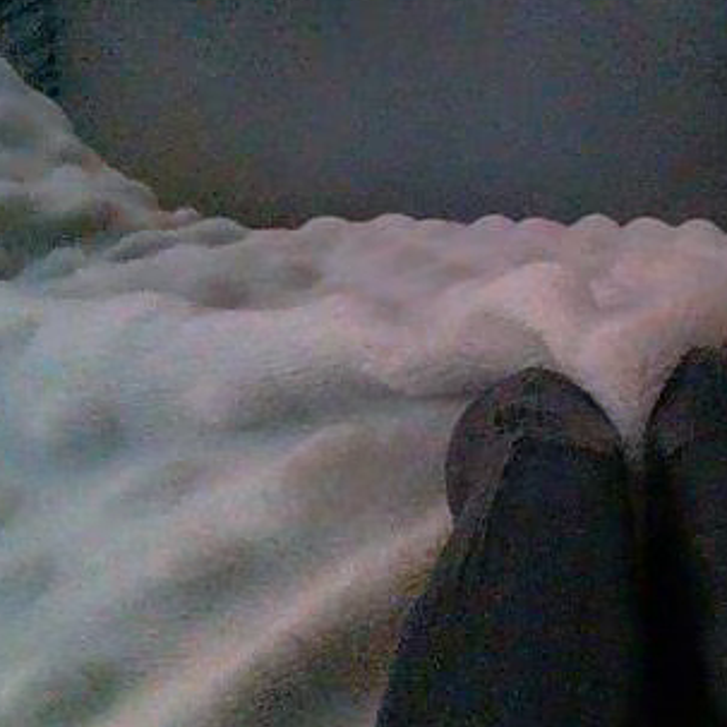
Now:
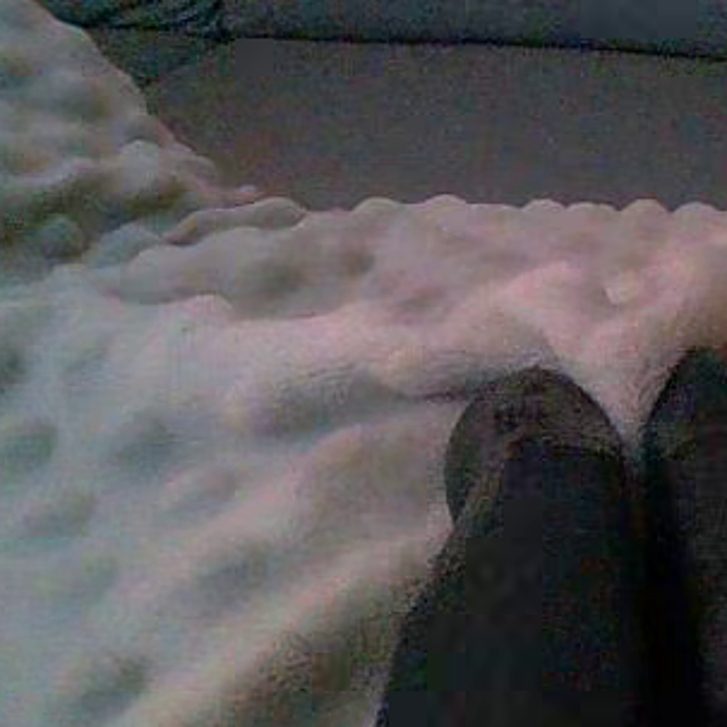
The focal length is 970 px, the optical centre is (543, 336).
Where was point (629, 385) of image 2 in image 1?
moved
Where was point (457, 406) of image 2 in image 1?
moved
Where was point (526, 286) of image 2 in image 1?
moved
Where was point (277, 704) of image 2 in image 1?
moved
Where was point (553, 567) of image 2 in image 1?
on the gripper
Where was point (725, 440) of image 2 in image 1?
on the gripper
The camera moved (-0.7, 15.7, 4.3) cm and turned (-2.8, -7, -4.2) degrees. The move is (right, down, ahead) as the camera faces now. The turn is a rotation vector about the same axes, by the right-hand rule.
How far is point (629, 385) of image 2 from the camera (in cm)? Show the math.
In image 1: it moved, so can't triangulate
Depth ≈ 9.4 cm
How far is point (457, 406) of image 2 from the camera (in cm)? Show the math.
In image 1: it moved, so can't triangulate
Depth ≈ 11.2 cm
